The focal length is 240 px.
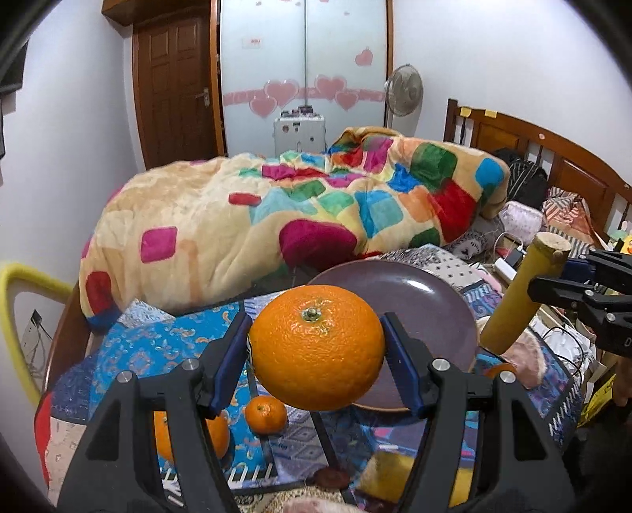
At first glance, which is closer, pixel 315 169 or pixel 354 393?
pixel 354 393

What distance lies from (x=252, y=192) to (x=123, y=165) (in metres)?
2.06

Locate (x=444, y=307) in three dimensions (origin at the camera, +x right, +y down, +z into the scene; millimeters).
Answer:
(144, 60, 243)

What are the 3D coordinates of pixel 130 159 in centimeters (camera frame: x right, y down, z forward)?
(-190.9, -97.3, 179.9)

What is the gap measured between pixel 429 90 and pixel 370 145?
118.0cm

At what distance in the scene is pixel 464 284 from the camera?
0.924 feet

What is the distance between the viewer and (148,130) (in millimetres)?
1813

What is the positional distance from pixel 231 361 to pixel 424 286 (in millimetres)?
250

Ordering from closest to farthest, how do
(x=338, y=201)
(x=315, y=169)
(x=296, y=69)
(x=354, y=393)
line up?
1. (x=354, y=393)
2. (x=338, y=201)
3. (x=315, y=169)
4. (x=296, y=69)

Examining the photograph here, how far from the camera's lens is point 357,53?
1.53 meters

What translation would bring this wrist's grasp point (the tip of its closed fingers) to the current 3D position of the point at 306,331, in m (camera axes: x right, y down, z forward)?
(-0.004, -0.006, -0.043)

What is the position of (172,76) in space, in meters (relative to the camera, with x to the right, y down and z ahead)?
(-1.424, -1.761, 1.585)

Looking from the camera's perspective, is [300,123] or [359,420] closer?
[359,420]

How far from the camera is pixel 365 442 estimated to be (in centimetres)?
14.6

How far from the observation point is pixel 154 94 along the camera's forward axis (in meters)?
1.62

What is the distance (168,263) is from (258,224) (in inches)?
7.81

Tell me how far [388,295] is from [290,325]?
0.677 feet

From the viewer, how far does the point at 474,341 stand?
192mm

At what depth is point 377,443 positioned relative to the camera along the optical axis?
144mm

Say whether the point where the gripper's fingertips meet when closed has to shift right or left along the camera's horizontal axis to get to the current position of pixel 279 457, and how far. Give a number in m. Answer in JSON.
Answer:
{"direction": "left", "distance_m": 0.029}

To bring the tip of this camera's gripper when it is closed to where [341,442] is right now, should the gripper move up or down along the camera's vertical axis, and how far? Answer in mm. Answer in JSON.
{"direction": "down", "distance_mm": 112}

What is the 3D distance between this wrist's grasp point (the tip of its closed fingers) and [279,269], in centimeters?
31.6

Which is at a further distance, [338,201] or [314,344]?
[338,201]

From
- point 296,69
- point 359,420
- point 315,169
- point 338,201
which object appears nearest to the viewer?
point 359,420

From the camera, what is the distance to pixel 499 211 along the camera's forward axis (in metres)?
0.64

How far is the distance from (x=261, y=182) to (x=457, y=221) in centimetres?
58.3

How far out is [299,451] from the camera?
0.14 meters
